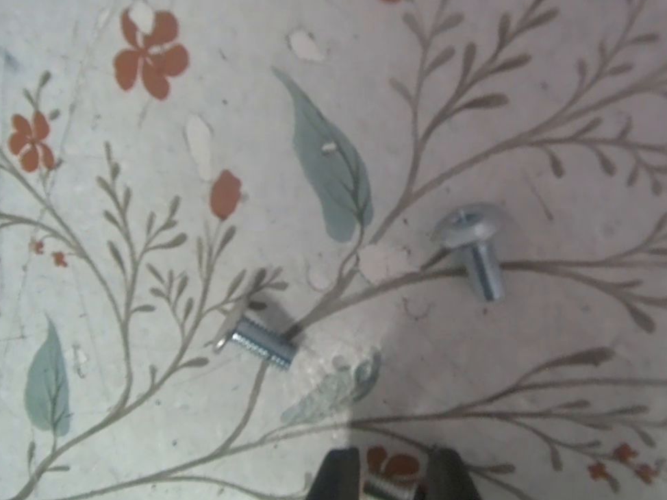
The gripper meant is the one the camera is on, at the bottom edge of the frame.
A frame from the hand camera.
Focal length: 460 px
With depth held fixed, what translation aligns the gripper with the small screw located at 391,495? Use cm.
0 cm to the left; 1 cm down
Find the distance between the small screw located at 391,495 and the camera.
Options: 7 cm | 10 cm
10 cm
